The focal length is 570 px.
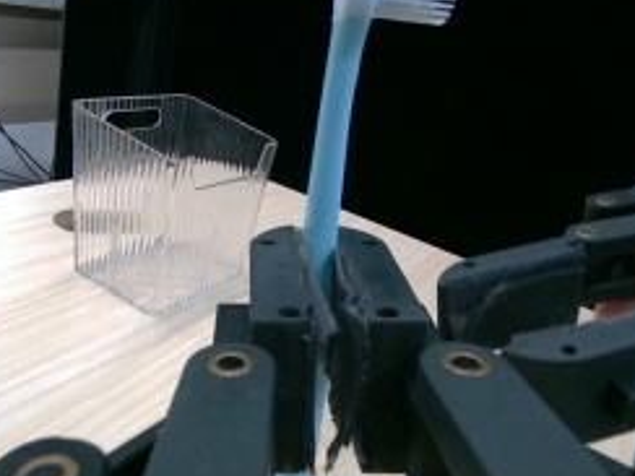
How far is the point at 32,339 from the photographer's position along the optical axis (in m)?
0.30

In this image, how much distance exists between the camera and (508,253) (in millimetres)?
139

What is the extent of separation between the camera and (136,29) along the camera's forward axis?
1239 millimetres

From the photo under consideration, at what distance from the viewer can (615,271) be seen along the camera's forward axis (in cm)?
14.7

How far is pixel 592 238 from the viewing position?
14.1cm

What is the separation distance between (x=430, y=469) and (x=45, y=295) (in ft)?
1.06

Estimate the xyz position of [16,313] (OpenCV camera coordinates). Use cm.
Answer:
(-17.6, 4.4, 31.5)

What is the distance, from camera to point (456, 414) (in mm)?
63

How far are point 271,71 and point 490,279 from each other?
109.6 cm

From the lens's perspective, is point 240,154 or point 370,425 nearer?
point 370,425

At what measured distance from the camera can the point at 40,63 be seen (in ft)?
4.94

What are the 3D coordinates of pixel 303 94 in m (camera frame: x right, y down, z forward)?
(-0.031, -0.289, 1.137)

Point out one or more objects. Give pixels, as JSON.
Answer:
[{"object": "toothbrush", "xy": [321, 201]}]

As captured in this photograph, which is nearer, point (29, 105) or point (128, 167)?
point (128, 167)

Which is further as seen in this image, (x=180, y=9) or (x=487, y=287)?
(x=180, y=9)

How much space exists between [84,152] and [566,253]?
0.920 feet

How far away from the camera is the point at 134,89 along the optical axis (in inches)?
50.78
